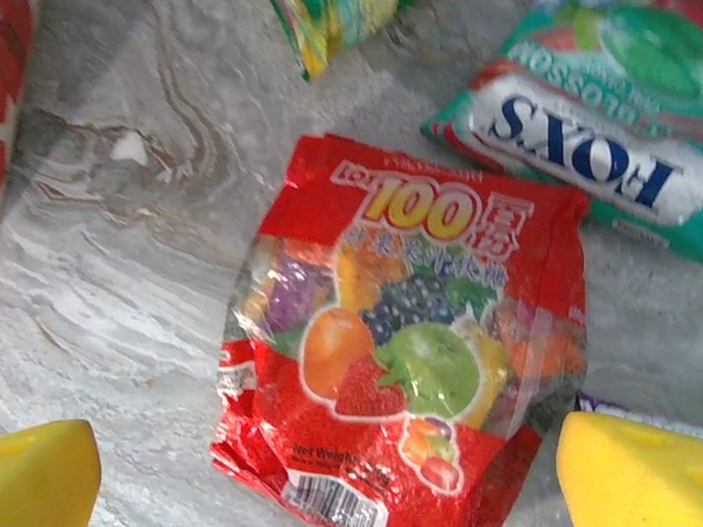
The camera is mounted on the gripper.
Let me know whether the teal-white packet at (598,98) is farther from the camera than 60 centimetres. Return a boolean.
False
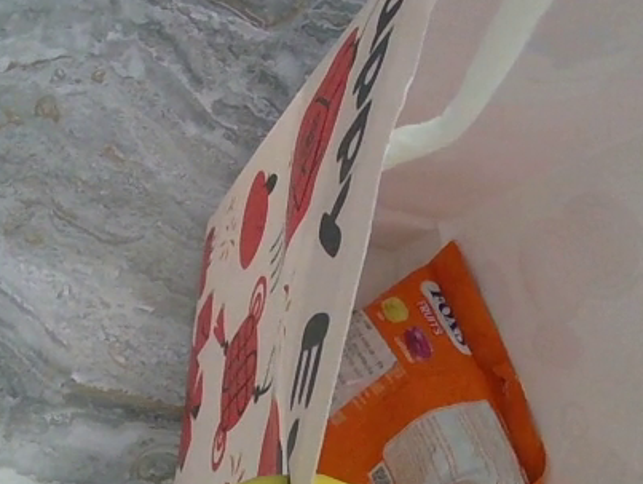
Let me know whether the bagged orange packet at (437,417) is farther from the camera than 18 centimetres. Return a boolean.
True
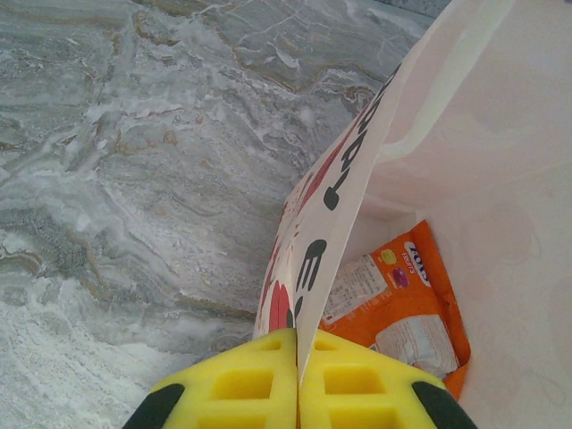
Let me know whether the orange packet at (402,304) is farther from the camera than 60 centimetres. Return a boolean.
False
